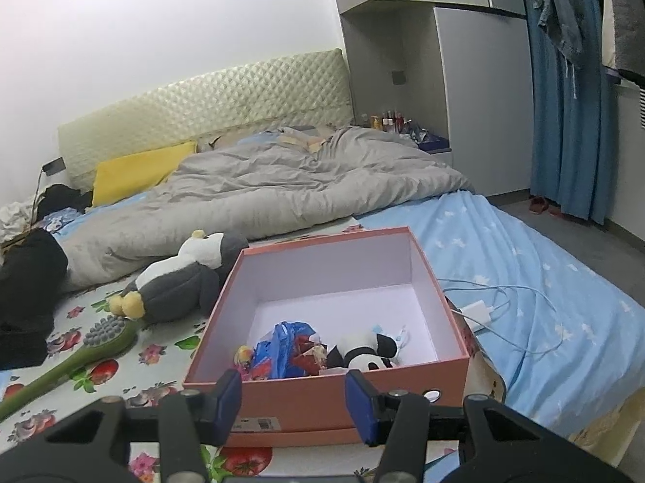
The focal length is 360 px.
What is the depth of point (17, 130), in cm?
168.8
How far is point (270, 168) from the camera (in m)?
1.159
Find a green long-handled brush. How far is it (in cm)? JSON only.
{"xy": [112, 335], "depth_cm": 63.5}
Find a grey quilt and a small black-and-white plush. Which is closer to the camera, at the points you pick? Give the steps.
Grey quilt: pixel (256, 191), depth ≈ 98.5 cm
Small black-and-white plush: pixel (364, 351), depth ≈ 45.7 cm
Comparison: 45.7 < 98.5
Answer: small black-and-white plush
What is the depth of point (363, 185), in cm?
96.6
